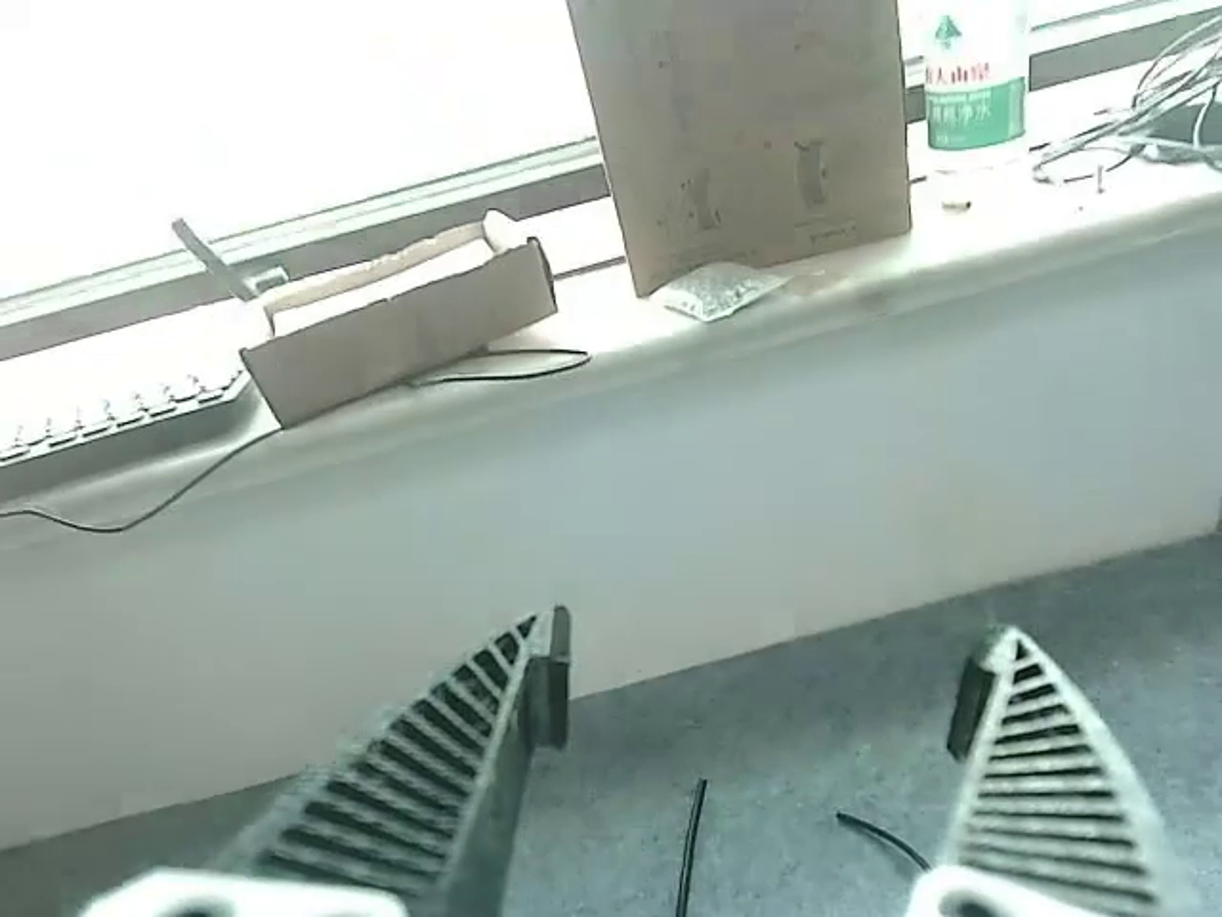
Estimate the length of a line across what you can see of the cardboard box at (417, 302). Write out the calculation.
True size ≈ 17.0 cm
Edge pixels: (249, 370), (540, 254)
Size in the image = √((540 - 249)² + (370 - 254)²) = 313 px
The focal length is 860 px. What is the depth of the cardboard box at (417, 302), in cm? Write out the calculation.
Distance from the camera = focal length · true size / size in the image = 860 · 17.0 / 313 = 46.7 cm
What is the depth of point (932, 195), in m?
0.56
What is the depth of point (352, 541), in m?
0.56
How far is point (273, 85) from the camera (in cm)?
70.4
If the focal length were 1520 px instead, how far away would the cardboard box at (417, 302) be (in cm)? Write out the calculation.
Distance from the camera = focal length · true size / size in the image = 1520 · 17.0 / 313 = 82.6 cm
